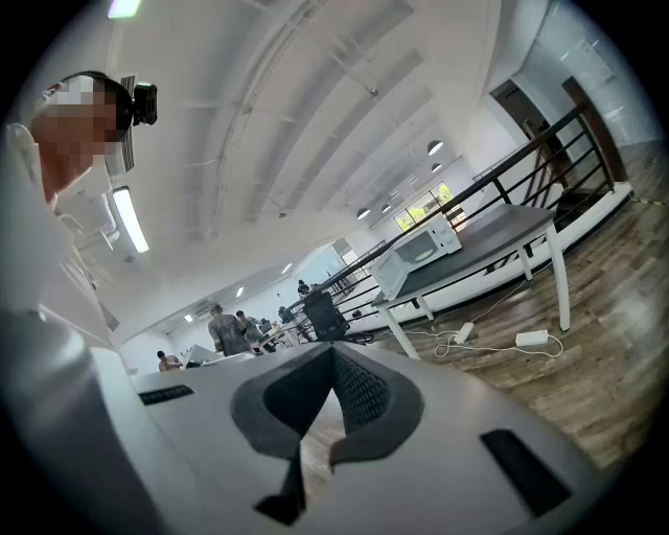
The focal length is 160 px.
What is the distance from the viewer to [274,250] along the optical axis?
453.1cm

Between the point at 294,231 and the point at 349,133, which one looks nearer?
the point at 349,133

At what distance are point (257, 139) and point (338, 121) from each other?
198.8 cm

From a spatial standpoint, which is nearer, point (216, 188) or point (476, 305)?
point (476, 305)

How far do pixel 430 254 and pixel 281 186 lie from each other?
13.709ft

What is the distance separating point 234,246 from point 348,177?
14.106 ft

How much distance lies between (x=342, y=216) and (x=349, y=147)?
10.545ft

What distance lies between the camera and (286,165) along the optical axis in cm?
324.4

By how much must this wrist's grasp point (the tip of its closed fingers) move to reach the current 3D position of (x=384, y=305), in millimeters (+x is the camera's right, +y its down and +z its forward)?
(390, 232, 1010)

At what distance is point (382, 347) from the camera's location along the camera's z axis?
6.221 feet

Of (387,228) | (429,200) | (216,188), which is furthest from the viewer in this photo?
(387,228)

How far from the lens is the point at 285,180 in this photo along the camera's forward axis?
12.732 feet

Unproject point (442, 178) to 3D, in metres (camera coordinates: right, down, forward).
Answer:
(4.916, -3.963, 5.647)

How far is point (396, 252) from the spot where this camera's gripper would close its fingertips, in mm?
1239

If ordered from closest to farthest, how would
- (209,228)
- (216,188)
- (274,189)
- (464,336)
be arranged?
1. (464,336)
2. (216,188)
3. (209,228)
4. (274,189)

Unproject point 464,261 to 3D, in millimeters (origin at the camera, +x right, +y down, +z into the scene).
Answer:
(722, -29, 714)

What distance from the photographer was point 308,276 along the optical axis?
687.9 centimetres

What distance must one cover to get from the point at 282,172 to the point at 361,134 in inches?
95.59

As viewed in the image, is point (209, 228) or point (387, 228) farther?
point (387, 228)

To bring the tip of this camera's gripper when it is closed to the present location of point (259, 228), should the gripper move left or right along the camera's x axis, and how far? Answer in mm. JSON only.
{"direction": "left", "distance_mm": 2164}

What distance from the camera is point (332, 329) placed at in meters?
2.31

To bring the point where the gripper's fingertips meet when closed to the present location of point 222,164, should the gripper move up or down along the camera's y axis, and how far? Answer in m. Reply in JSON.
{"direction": "up", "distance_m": 1.716}

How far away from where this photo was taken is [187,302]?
2.71 m

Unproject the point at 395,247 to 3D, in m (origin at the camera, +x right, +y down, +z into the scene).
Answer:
(0.496, -0.156, 1.182)

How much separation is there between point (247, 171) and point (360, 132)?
10.180 feet

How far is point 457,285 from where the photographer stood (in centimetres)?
174.1

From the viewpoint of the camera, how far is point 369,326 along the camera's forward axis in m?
2.50
